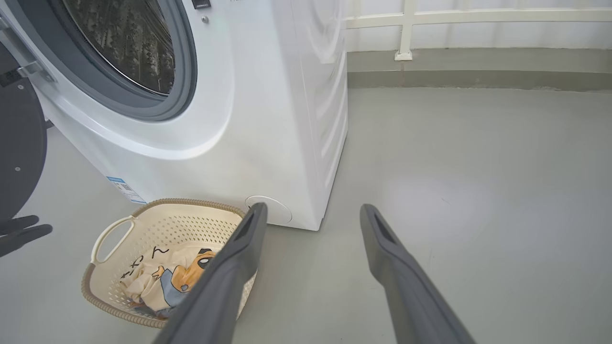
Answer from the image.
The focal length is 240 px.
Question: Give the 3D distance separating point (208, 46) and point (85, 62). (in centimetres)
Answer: Roughly 31.2 centimeters.

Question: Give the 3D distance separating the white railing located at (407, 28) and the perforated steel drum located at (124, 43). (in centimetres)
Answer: Roughly 87.9 centimeters.

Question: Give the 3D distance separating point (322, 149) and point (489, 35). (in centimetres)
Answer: Roughly 93.7 centimeters.

